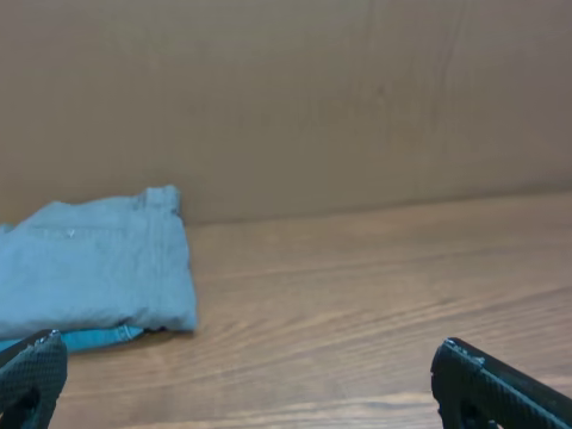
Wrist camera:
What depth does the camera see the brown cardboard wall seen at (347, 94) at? 603 millimetres
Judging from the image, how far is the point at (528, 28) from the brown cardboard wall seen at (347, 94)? 283 millimetres
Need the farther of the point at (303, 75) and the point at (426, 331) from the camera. the point at (303, 75)
